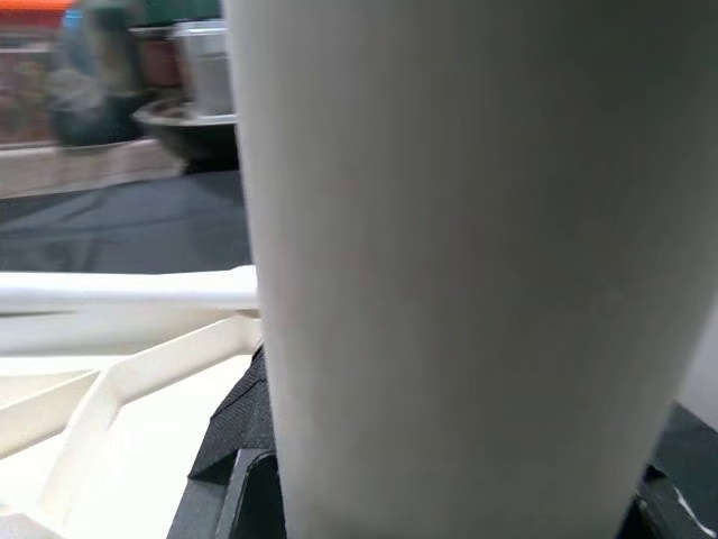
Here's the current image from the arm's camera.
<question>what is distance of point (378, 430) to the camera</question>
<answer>Around 5.5 cm.</answer>
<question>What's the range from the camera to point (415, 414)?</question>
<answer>Around 5.3 cm.</answer>
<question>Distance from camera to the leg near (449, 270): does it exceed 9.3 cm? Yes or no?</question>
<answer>No.</answer>
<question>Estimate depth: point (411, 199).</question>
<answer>Around 4.3 cm.</answer>
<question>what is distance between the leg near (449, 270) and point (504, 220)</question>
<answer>Around 0.7 cm.</answer>
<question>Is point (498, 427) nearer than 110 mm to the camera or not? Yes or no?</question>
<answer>Yes.</answer>
